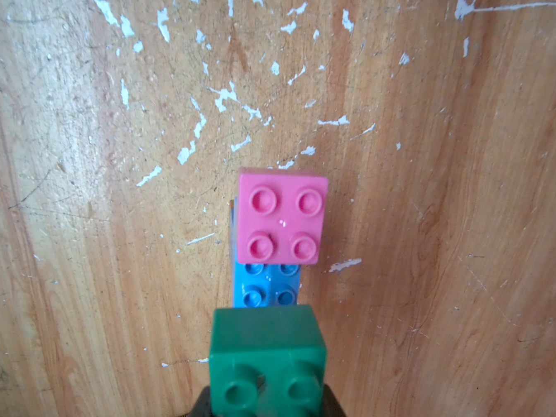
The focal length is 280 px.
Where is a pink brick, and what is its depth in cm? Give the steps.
Pixel: (281, 218)
Endpoints: (278, 264), (283, 174)
Apparent size = sqrt((283 - 278)^2 + (264 - 174)^2) = 90 px
Actual size: about 3.1 cm
Distance from the camera = focal length * actual size / apparent size = 280 * 3.1 / 90 = 9.6 cm
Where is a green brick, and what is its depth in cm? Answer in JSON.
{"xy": [267, 356], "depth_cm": 7.2}
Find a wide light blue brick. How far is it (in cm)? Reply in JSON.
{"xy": [265, 288], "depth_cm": 13.1}
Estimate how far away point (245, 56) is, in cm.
16.6
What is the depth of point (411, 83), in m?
0.186
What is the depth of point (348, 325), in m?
0.250
